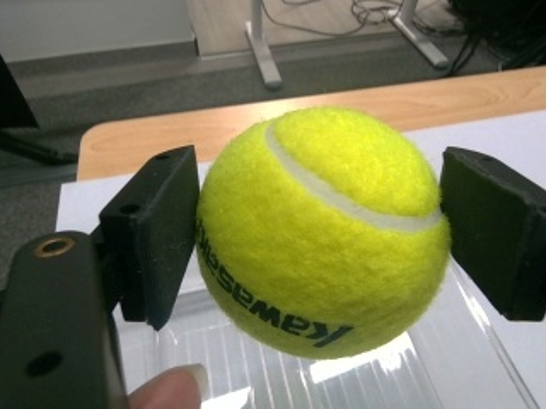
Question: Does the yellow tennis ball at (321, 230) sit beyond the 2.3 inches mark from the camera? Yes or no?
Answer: yes

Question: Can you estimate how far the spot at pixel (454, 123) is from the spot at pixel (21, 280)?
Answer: 16 inches

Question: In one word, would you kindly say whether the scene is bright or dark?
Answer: Bright

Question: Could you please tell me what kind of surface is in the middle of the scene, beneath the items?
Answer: A wooden table with a white covering

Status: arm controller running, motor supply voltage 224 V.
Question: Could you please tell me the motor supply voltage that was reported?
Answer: The reported motor supply voltage is 224 V.

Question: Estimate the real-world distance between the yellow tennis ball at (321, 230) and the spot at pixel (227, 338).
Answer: 7 inches

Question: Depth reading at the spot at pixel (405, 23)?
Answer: 72 inches

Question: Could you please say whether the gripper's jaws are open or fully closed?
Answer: Open, around a ball

